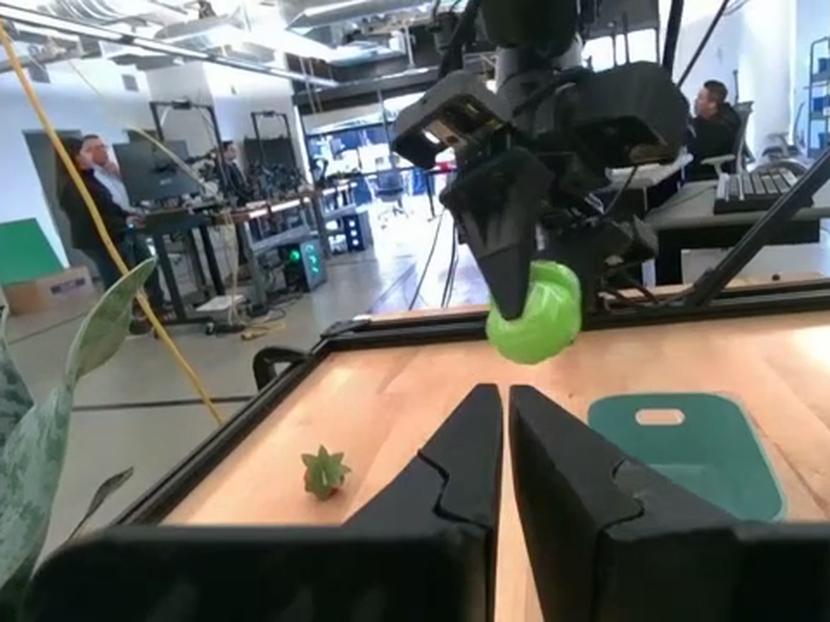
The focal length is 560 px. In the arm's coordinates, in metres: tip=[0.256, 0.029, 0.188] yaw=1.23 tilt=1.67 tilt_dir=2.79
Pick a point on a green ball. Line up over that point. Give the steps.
Green ball: at (529, 337)
Going straight down, the gripper lands: below the picture
Offset right in the picture ~ 0.020 m
Offset up in the picture ~ 0.164 m
Picture right, in the arm's axes = (cos(yaw), sin(yaw)) = (cos(1.23), sin(1.23)) = (0.334, 0.942)
Picture up, in the arm's axes = (-sin(yaw), cos(yaw)) = (-0.942, 0.334)
Move = offset right * picture right + offset up * picture up = 0.020 * (0.334, 0.942) + 0.164 * (-0.942, 0.334) = (-0.148, 0.074) m
Target = tip + move = (0.256, 0.029) + (-0.148, 0.074) = (0.108, 0.103) m
Length of the move = sqrt((-0.148)**2 + 0.074**2) = 0.165 m
Lined up to begin with (within 0.02 m)? 0.165 >= 0.02, so no
